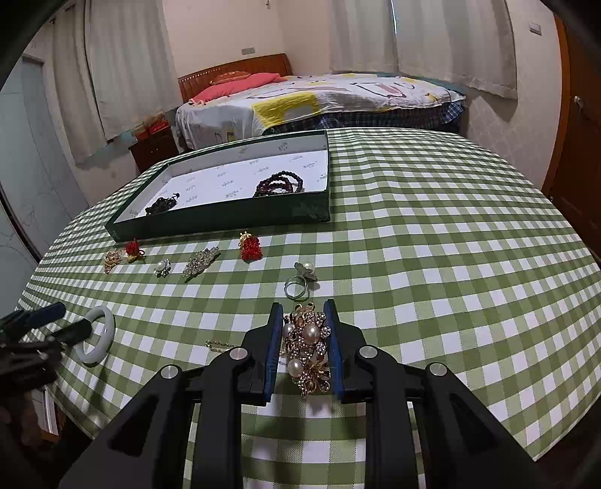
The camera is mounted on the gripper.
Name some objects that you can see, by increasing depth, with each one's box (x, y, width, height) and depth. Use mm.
gold brooch: [281, 303, 50, 95]; 112 mm
gold chain: [205, 341, 33, 12]; 145 mm
silver ring: [284, 275, 24, 25]; 180 mm
red beaded ornament: [239, 232, 23, 29]; 203 mm
red beaded ornament: [125, 240, 20, 23]; 230 mm
gold brooch: [104, 250, 18, 24]; 239 mm
green box: [105, 130, 225, 112]; 243 mm
dark bead bracelet: [253, 171, 50, 26]; 281 mm
dark bead bracelet: [145, 193, 35, 22]; 298 mm
bed: [176, 53, 289, 97]; 595 mm
red pillow: [190, 73, 97, 31]; 1649 mm
red pillow: [210, 71, 40, 14]; 1732 mm

